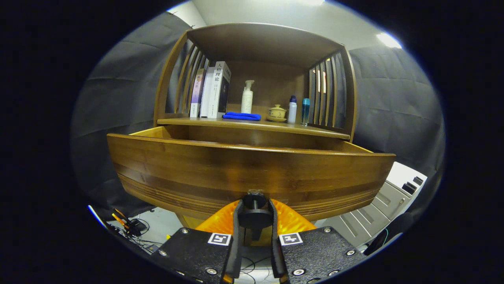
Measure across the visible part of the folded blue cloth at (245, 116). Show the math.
Real span ≈ 14.3 cm
Edges: (223, 115), (260, 117)
Apparent span = √((260 - 223)² + (117 - 115)²) = 37 px
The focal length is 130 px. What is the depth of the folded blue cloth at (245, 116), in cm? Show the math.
Distance = focal length · real span / apparent span = 130 · 14.3 / 37 = 50.2 cm
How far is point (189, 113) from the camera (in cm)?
45.1
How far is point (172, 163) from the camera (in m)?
0.13
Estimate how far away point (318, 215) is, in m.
0.15
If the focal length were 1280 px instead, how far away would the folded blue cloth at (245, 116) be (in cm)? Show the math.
Distance = focal length · real span / apparent span = 1280 · 14.3 / 37 = 494.7 cm
